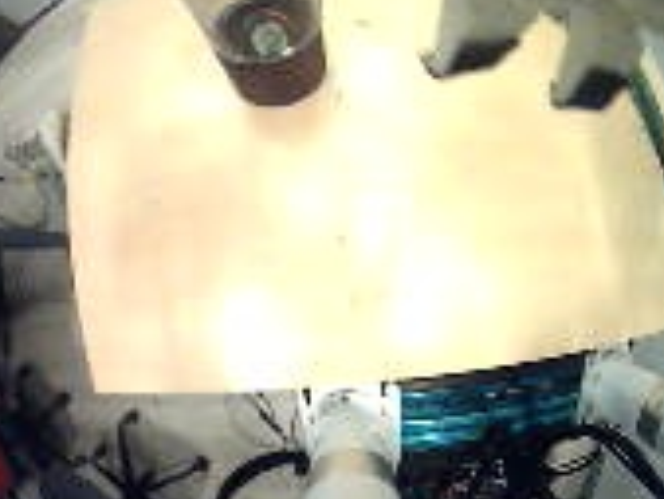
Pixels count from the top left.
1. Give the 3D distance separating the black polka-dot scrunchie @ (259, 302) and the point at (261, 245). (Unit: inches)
Not visible
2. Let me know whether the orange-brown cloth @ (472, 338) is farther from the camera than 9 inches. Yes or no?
Orange-brown cloth not visible
